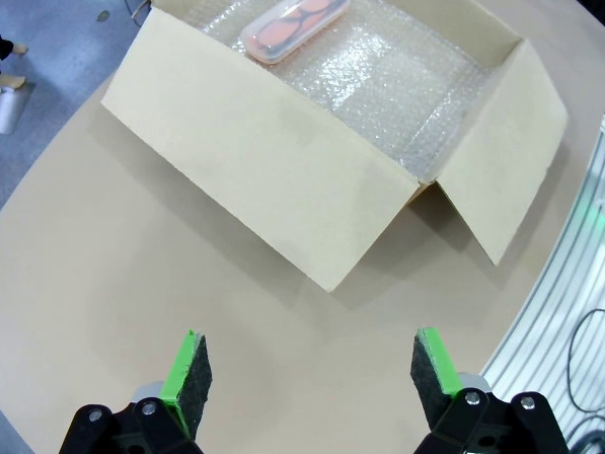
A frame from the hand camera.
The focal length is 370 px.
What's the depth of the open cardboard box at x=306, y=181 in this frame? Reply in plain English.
I'd say 0.321 m.

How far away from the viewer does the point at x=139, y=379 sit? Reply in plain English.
The depth is 0.350 m.

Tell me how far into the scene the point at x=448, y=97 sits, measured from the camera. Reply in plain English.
It's 0.416 m away.

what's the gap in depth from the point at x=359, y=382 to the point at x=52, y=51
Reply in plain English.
0.978 m more distance.

